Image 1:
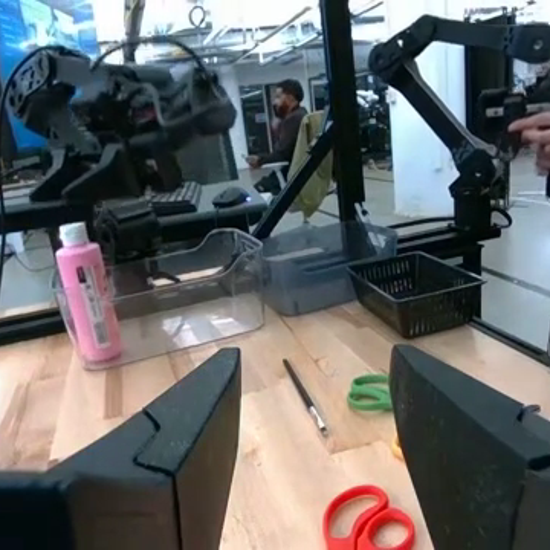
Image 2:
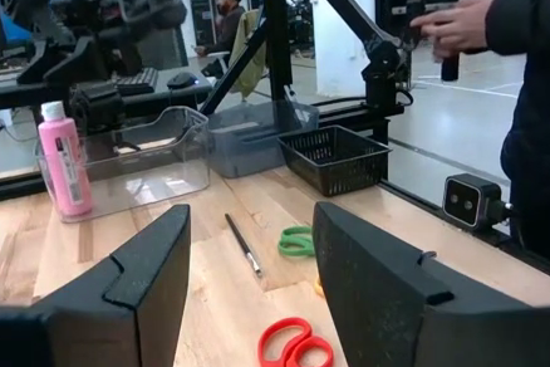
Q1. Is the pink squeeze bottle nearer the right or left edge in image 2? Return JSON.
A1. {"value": "left"}

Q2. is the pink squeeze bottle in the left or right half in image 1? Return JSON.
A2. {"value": "left"}

